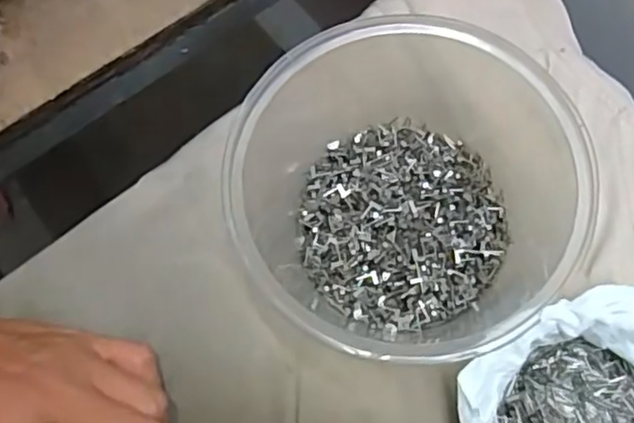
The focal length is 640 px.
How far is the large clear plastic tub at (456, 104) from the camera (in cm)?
27.3
